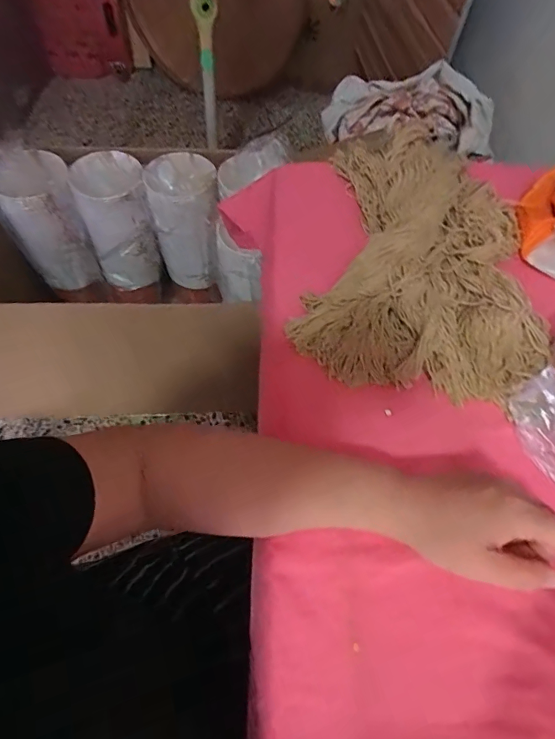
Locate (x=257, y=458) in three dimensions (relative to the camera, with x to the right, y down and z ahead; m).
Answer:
(-0.015, 0.067, 0.333)

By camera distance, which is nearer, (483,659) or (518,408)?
(483,659)

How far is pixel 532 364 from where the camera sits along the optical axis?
42.5cm

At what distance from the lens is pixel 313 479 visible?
324 mm

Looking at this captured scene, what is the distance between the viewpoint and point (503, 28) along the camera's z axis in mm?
1209

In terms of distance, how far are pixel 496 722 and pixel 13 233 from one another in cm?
122.3

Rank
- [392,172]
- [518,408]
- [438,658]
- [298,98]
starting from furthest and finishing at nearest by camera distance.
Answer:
[298,98] → [392,172] → [518,408] → [438,658]

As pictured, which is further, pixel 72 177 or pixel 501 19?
pixel 501 19

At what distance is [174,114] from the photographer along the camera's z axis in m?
2.045

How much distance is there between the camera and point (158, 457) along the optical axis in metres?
0.325

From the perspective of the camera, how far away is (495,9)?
1.170 m

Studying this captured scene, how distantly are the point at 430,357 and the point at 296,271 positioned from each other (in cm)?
24.3

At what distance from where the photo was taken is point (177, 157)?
3.481 feet

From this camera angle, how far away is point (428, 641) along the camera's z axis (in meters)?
0.313

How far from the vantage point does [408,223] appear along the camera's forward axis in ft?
1.480

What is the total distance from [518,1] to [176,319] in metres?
1.230

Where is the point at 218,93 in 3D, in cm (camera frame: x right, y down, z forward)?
(-24.7, -115.9, 183.8)

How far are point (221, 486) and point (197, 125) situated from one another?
2.180 metres

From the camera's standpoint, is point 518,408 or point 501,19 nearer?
point 518,408

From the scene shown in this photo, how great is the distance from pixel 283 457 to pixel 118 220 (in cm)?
92.8

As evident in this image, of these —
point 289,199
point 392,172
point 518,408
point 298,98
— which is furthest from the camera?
point 298,98

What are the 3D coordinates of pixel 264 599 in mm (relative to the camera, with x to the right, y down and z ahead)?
(-10, 171, 326)

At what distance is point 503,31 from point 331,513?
1497 mm
